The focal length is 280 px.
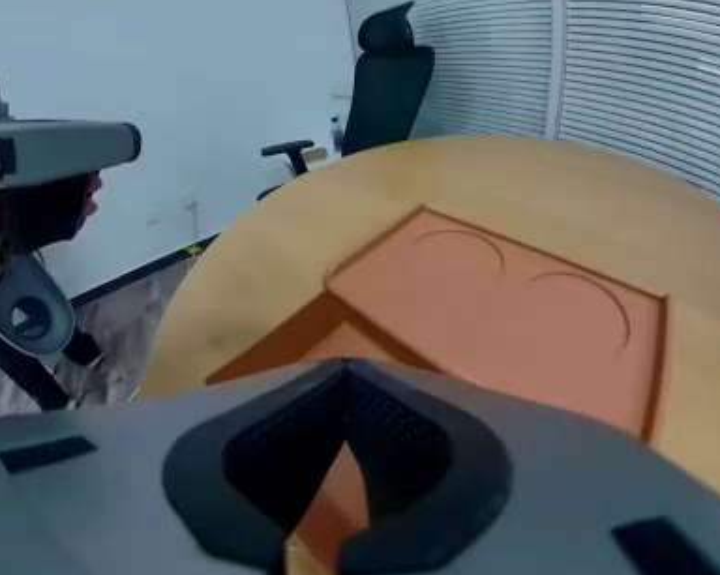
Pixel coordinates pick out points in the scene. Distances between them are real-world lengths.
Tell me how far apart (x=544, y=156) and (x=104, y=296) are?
2.41m

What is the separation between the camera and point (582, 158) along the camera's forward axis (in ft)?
1.69

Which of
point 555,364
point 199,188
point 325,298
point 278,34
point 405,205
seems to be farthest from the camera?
point 199,188

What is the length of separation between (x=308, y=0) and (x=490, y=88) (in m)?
1.26

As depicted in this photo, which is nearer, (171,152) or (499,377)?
(499,377)

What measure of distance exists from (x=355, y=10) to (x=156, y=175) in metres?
1.46

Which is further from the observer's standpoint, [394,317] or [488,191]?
[488,191]

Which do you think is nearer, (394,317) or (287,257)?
(394,317)

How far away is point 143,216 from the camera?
4.711ft

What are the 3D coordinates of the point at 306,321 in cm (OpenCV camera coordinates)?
(-4.5, 2.9, 24.3)

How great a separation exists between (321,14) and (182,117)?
40.77 inches

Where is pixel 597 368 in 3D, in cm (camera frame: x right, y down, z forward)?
(15.0, 5.9, 15.4)

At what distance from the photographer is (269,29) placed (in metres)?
1.11

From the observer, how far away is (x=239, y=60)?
1.17m

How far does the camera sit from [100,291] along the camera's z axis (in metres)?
1.53

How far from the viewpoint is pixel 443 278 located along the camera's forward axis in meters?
0.23

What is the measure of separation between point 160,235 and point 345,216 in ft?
5.54

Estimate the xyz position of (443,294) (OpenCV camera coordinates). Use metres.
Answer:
(0.065, 0.007, 0.218)

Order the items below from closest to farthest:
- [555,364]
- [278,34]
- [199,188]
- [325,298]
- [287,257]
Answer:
[555,364] < [325,298] < [287,257] < [278,34] < [199,188]

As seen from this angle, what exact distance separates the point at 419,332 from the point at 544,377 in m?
0.09

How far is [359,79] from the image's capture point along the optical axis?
3.364 ft

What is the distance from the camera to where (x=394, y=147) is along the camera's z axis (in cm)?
66.3

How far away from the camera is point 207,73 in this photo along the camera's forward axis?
1133mm
